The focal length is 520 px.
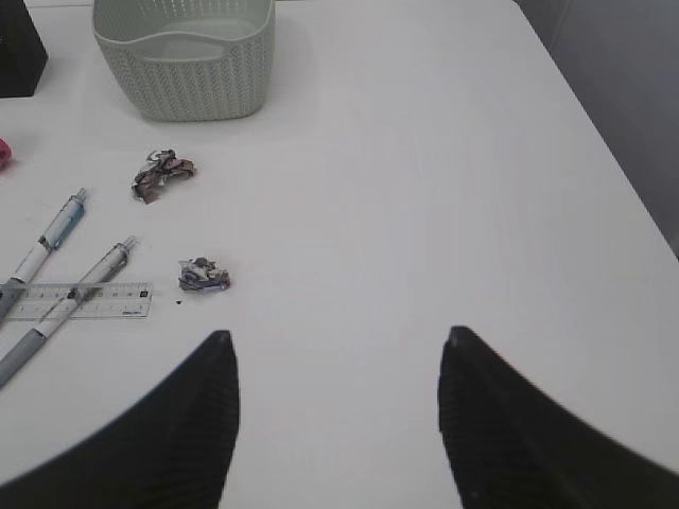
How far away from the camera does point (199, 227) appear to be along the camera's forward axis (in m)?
0.427

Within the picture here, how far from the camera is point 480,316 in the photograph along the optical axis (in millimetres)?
384

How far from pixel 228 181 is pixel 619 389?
1.114 feet

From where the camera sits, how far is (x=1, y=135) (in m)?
0.484

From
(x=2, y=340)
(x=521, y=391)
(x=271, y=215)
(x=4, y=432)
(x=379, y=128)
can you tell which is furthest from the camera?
(x=379, y=128)

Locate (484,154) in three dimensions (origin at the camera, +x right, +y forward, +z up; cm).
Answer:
(13.4, 48.9, 7.6)

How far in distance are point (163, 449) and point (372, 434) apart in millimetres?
277

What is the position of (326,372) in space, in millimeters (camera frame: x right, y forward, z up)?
(-10, 354, -94)

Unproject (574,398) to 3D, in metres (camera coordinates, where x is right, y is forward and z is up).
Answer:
(0.155, 0.348, -0.108)

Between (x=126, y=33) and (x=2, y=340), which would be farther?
(x=126, y=33)

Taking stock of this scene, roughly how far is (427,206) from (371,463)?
21.6cm

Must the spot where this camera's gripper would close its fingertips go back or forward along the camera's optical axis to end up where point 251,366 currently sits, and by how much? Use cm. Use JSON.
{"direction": "forward", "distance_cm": 23.4}

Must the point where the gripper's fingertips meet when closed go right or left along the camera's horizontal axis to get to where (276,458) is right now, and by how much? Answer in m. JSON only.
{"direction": "left", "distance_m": 0.038}

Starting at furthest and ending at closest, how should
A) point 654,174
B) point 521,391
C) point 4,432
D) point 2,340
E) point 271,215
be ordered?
point 654,174 → point 271,215 → point 2,340 → point 4,432 → point 521,391

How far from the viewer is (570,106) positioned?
53.5 cm

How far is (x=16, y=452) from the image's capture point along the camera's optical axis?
0.316 metres

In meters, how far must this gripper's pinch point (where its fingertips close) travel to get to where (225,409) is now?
0.029

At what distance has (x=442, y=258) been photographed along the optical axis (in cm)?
41.5

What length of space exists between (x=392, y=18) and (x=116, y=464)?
63.7cm

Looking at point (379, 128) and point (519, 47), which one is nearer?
point (379, 128)

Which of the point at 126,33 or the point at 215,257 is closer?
the point at 215,257

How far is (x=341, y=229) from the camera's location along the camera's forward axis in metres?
0.430

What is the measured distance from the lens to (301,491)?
30.9 centimetres

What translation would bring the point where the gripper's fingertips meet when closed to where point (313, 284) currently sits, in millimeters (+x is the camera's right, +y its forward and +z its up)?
(-20, 275, -13)

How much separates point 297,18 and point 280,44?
0.056 m

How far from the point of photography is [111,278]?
0.394 meters

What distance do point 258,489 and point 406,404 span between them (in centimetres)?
10.5
